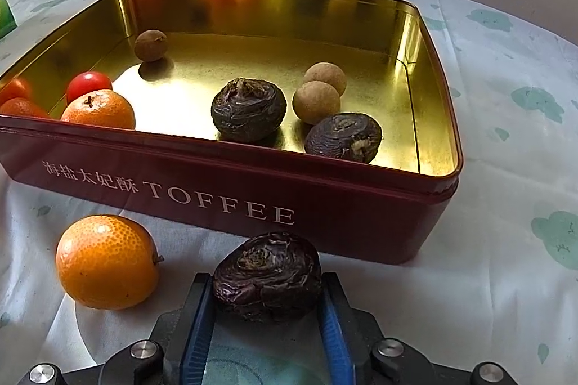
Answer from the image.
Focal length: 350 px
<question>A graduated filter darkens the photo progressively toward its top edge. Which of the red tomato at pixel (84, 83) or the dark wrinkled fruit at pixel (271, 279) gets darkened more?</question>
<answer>the red tomato</answer>
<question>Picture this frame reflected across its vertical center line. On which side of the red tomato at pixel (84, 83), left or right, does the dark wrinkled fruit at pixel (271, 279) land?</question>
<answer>left</answer>
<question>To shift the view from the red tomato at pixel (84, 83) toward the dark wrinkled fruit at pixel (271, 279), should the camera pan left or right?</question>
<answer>right</answer>
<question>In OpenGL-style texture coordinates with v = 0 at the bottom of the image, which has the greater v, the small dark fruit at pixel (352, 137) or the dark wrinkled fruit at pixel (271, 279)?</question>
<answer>the small dark fruit</answer>
